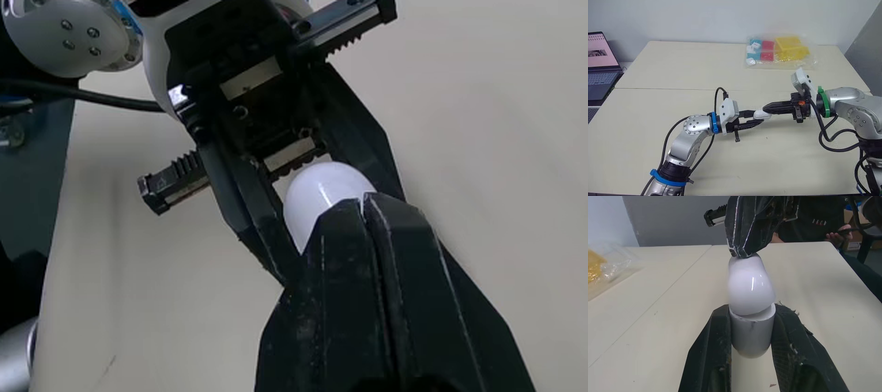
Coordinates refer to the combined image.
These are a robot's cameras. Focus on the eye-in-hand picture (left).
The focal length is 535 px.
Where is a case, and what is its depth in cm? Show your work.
Position in the image: (325, 192)
Opposite edges: (286, 225), (353, 167)
Size in the image = √((353 − 286)² + (225 − 167)²) = 89 px
Real size ≈ 1.9 cm
Distance from the camera = focal length × real size ÷ size in the image = 535 × 1.9 ÷ 89 = 11.4 cm
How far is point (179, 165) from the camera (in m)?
0.17
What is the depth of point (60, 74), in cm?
27.2
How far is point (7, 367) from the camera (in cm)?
34.0
